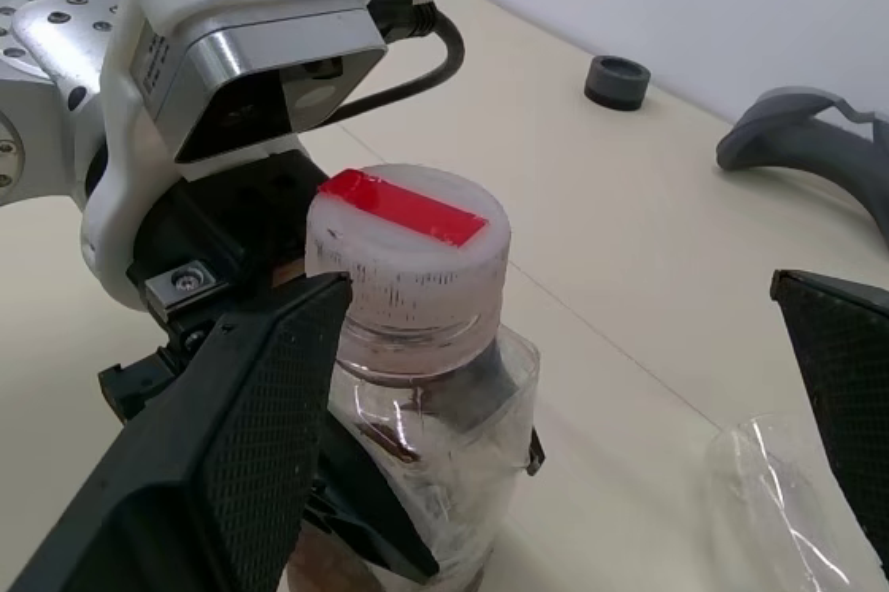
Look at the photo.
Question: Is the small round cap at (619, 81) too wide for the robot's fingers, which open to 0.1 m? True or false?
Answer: false

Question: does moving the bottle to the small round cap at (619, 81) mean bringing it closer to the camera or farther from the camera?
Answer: farther

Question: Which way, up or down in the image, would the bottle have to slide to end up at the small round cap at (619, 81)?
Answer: up

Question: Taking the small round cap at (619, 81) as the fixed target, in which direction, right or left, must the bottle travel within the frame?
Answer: right

